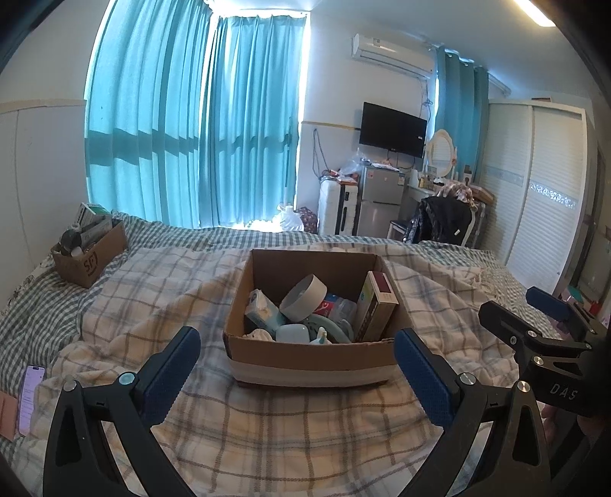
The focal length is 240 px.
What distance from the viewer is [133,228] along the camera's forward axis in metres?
0.603

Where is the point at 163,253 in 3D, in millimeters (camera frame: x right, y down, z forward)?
(-319, -15, 496)

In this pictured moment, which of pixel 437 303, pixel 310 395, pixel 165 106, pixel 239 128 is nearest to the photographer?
pixel 310 395

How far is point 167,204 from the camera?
1.379 metres

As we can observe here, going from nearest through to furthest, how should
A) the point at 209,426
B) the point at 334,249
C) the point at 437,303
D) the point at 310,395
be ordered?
1. the point at 209,426
2. the point at 310,395
3. the point at 437,303
4. the point at 334,249

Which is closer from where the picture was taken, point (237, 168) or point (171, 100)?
point (171, 100)

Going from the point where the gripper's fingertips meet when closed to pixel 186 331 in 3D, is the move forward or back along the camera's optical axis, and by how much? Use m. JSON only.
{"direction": "back", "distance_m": 0.041}

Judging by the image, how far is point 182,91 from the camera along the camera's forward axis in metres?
1.234

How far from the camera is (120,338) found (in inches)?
10.30

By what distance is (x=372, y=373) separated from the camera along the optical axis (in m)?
0.250

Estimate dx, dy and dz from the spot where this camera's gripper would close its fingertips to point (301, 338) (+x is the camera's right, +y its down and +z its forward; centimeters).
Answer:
(0.7, 7.2, 17.6)

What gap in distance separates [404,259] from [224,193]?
1993mm

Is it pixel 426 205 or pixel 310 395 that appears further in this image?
pixel 426 205

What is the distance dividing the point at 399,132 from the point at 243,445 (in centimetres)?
244.5

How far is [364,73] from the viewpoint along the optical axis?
1.664 meters

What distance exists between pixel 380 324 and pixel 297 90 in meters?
2.211

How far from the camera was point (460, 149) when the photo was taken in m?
1.930

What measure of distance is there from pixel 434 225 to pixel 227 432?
4.734 ft

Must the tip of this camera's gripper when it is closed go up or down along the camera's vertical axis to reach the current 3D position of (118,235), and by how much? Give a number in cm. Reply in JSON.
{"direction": "up", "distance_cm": 10.1}

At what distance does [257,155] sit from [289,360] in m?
2.137

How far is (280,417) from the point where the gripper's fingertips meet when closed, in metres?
0.190

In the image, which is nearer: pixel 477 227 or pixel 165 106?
pixel 165 106

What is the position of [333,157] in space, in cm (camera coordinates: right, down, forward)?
(34.6, -97.8, 207.4)

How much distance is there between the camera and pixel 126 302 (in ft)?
1.080

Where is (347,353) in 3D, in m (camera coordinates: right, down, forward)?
(0.052, 0.095, 0.224)

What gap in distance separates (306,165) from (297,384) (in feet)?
7.008

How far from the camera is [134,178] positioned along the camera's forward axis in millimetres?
921
